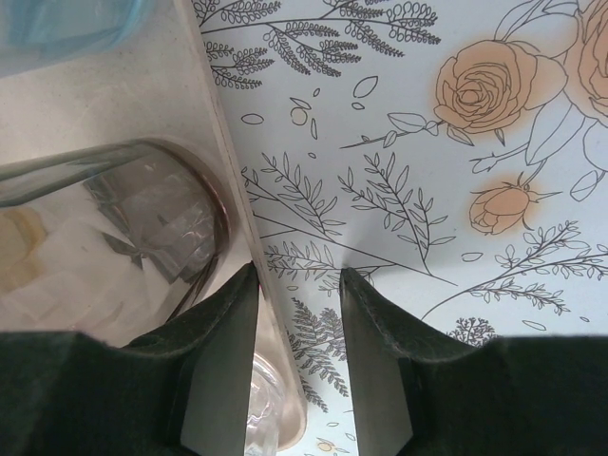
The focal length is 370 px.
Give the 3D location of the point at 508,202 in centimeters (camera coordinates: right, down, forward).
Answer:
(6.7, -0.8, 12.2)

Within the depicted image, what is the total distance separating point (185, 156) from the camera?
0.138 meters

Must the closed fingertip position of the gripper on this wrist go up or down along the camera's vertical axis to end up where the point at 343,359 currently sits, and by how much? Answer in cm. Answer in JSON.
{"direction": "down", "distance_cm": 4.2}

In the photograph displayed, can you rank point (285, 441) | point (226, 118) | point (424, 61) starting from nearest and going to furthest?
point (424, 61) → point (226, 118) → point (285, 441)

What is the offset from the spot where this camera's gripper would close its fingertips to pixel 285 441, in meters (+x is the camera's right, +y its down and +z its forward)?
(-0.010, 0.100, 0.057)

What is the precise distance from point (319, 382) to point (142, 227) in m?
0.115

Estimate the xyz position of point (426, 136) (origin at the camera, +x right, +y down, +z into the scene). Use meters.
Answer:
(0.038, -0.029, 0.118)

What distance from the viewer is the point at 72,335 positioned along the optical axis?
3.6 centimetres

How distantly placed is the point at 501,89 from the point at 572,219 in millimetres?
50

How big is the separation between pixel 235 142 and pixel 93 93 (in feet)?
0.176

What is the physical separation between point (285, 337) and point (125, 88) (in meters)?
0.120

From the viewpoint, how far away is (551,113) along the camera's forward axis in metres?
0.108

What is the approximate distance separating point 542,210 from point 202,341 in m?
0.112

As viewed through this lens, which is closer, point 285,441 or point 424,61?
point 424,61

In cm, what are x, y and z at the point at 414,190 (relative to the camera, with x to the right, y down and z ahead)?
(3.7, -1.2, 12.8)

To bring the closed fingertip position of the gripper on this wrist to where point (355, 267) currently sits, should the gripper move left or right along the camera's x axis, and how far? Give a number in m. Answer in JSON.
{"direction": "right", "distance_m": 0.021}

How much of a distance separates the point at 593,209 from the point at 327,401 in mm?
142

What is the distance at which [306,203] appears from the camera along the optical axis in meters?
0.139

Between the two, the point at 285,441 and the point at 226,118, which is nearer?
the point at 226,118

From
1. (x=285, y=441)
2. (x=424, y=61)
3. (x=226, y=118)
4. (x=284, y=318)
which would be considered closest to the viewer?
(x=424, y=61)

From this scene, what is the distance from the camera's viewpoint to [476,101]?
0.111 metres

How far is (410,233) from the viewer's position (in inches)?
5.33

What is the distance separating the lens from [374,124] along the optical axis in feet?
0.395

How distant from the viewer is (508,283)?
13.6 cm

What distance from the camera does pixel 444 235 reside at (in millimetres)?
133

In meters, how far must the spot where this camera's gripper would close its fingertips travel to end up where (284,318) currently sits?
0.031

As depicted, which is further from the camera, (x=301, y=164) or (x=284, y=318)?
(x=284, y=318)
